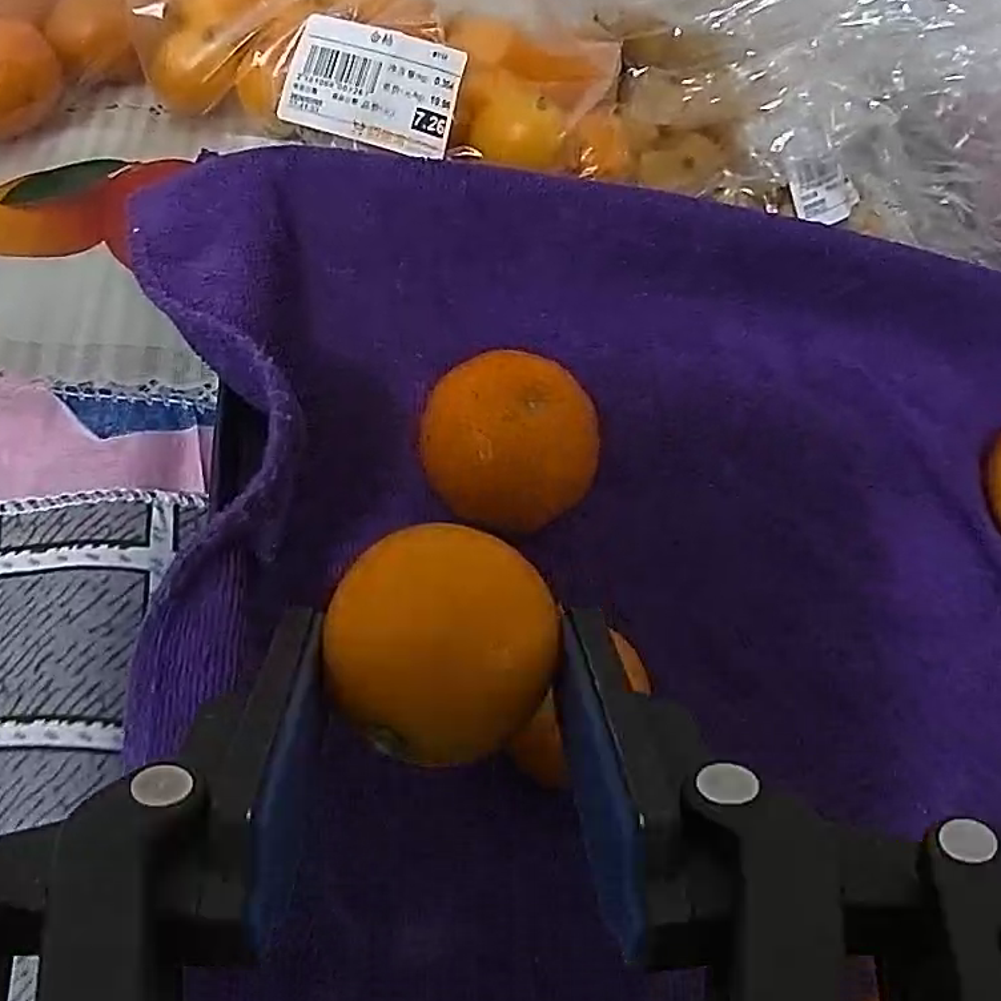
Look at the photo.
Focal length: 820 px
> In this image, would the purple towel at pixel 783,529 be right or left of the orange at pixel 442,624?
right
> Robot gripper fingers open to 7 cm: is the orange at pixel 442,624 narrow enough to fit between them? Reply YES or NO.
YES
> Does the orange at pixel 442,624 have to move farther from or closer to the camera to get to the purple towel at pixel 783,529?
farther
